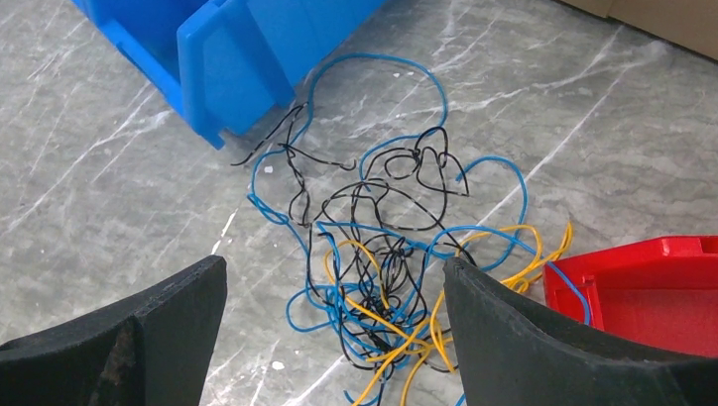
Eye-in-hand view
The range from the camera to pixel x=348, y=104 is 0.333 m.
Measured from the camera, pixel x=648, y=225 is 0.261 m away.
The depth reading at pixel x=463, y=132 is 0.306 m.
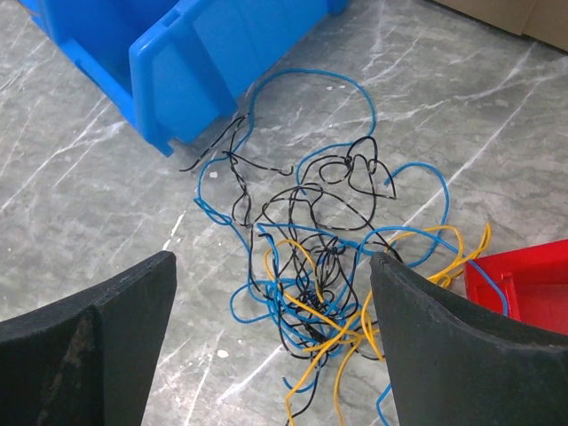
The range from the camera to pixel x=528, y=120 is 0.276 m.
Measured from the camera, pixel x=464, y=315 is 0.084 m away.
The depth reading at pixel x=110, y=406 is 0.095 m.
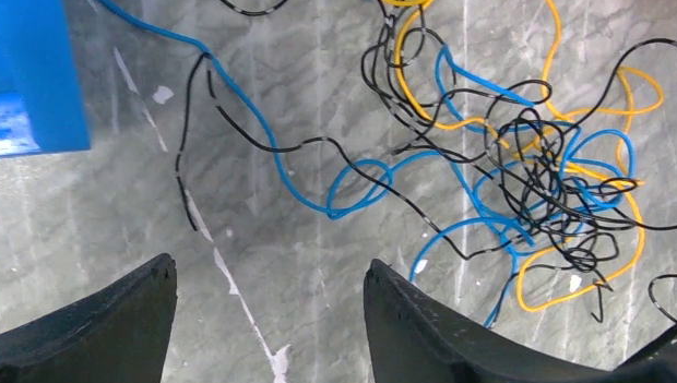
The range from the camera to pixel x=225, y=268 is 0.194 m.
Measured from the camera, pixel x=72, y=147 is 0.114 m away.
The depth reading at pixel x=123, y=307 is 0.096 m.
